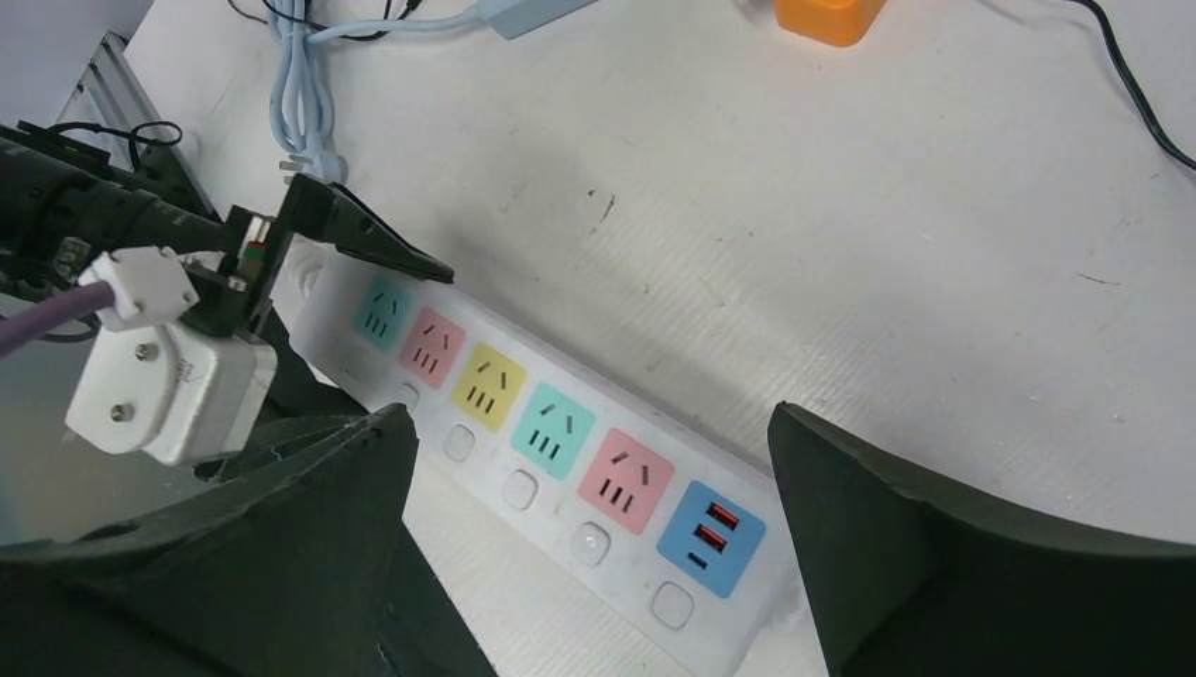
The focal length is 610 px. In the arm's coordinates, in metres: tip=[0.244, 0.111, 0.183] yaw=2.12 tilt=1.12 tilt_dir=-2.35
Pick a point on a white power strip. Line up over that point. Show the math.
White power strip: pixel (636, 504)
Going straight down, the gripper lands at: (746, 436)
Offset right in the image: about -0.034 m
Offset up in the image: about -0.030 m
Image right, in the arm's axes = (cos(yaw), sin(yaw)) = (cos(2.12), sin(2.12)) = (-0.522, 0.853)
Image up, in the arm's axes = (-sin(yaw), cos(yaw)) = (-0.853, -0.522)
Move = offset right * image right + offset up * image up = -0.034 * (-0.522, 0.853) + (-0.030) * (-0.853, -0.522) = (0.043, -0.013) m
Goal = tip + move = (0.244, 0.111) + (0.043, -0.013) = (0.287, 0.098) m
Length of the move = sqrt(0.043^2 + (-0.013)^2) = 0.045 m
Lined up before moving (within 0.02 m)? 0.045 >= 0.02, so no
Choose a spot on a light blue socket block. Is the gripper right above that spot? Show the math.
Light blue socket block: pixel (724, 570)
Going straight down, the gripper lands at: (746, 436)
Offset right in the image: about 0.003 m
Offset up in the image: about -0.053 m
Image right, in the arm's axes = (cos(yaw), sin(yaw)) = (cos(2.12), sin(2.12)) = (-0.522, 0.853)
Image up, in the arm's axes = (-sin(yaw), cos(yaw)) = (-0.853, -0.522)
Move = offset right * image right + offset up * image up = 0.003 * (-0.522, 0.853) + (-0.053) * (-0.853, -0.522) = (0.044, 0.030) m
Goal = tip + move = (0.244, 0.111) + (0.044, 0.030) = (0.288, 0.141) m
Length of the move = sqrt(0.044^2 + 0.030^2) = 0.053 m
Lined up (within 0.02 m)? 0.053 >= 0.02, so no
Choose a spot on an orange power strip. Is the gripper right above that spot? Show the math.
Orange power strip: pixel (845, 27)
Going straight down, the gripper lands at: (746, 436)
Offset right in the image: about 0.059 m
Offset up in the image: about 0.189 m
Image right, in the arm's axes = (cos(yaw), sin(yaw)) = (cos(2.12), sin(2.12)) = (-0.522, 0.853)
Image up, in the arm's axes = (-sin(yaw), cos(yaw)) = (-0.853, -0.522)
Move = offset right * image right + offset up * image up = 0.059 * (-0.522, 0.853) + 0.189 * (-0.853, -0.522) = (-0.192, -0.048) m
Goal = tip + move = (0.244, 0.111) + (-0.192, -0.048) = (0.052, 0.063) m
Length of the move = sqrt((-0.192)^2 + (-0.048)^2) = 0.198 m
Lined up (within 0.02 m)? 0.198 >= 0.02, so no
